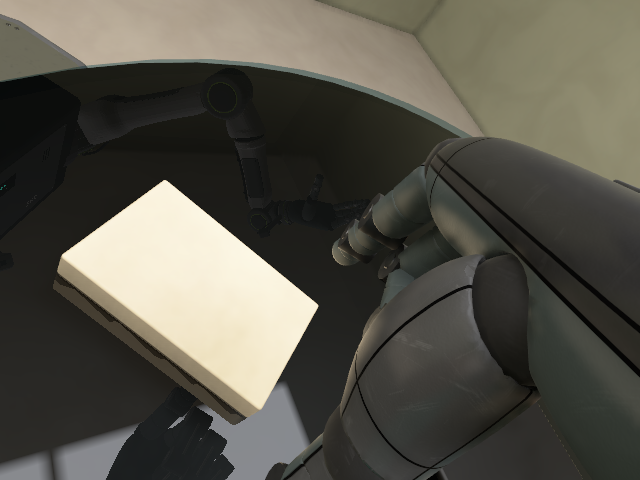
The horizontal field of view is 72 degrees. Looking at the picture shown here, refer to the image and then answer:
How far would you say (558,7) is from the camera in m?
2.503

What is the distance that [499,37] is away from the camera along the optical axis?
2.764 m

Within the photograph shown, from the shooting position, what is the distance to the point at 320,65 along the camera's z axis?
85.58 inches

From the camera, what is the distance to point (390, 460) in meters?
0.099

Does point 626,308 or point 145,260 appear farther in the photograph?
point 145,260

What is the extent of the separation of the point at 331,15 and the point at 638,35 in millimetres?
1621

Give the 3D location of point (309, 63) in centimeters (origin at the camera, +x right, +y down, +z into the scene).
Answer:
(-5.1, -85.3, 212.3)

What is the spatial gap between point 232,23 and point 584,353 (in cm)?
214.9

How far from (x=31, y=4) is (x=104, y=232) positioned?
1518 millimetres

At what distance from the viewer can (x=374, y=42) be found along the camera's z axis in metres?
2.725

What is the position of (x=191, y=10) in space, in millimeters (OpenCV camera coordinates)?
(-530, -947, 1814)

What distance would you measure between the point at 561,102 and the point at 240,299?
9.220 feet

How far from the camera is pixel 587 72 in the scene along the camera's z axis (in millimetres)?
2431

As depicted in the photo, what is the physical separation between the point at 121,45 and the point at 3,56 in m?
0.654

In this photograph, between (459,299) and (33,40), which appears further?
(33,40)

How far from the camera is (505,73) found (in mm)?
2760

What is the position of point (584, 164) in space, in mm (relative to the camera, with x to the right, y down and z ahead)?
(1498, -428, 2488)

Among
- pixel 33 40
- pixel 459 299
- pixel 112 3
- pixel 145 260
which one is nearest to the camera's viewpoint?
pixel 459 299

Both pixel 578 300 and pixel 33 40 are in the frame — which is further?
pixel 33 40

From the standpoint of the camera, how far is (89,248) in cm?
24.7

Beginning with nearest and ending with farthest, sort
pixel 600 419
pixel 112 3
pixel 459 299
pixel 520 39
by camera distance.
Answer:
1. pixel 600 419
2. pixel 459 299
3. pixel 112 3
4. pixel 520 39

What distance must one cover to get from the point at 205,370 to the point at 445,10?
10.990 ft

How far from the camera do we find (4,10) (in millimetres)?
1284
